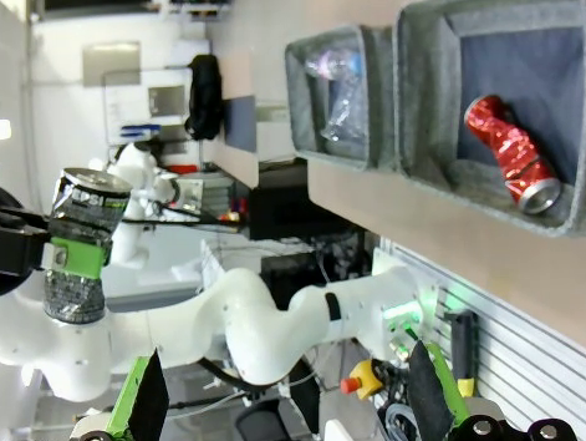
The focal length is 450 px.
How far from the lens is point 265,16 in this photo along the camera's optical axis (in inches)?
130.17

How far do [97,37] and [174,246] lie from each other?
12.325 feet

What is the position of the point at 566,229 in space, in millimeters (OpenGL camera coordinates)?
(226, -6, -327)

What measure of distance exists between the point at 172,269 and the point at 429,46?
2433mm

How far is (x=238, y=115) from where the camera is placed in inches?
77.71

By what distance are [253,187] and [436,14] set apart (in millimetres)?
1415

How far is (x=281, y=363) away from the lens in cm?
76.7

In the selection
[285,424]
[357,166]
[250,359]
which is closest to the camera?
[357,166]

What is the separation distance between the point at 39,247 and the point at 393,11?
602 millimetres

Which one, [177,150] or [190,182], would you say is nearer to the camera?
[190,182]

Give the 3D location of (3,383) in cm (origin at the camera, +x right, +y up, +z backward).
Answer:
(-232.8, -130.9, -297.1)

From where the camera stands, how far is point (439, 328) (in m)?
0.828

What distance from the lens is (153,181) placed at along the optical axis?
1.828 metres

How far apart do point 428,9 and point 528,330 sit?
47.7 cm

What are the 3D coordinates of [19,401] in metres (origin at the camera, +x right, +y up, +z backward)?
(-2.377, -1.583, -3.236)

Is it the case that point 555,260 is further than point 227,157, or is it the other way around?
point 227,157

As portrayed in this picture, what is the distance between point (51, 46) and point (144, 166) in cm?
444.7

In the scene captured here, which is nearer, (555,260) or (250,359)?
(555,260)

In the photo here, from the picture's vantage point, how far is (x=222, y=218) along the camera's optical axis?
1.978 meters

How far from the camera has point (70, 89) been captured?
16.444ft

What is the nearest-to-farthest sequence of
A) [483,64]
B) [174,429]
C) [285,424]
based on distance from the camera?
1. [483,64]
2. [285,424]
3. [174,429]

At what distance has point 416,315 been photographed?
87.8 centimetres

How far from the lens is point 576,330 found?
0.393m
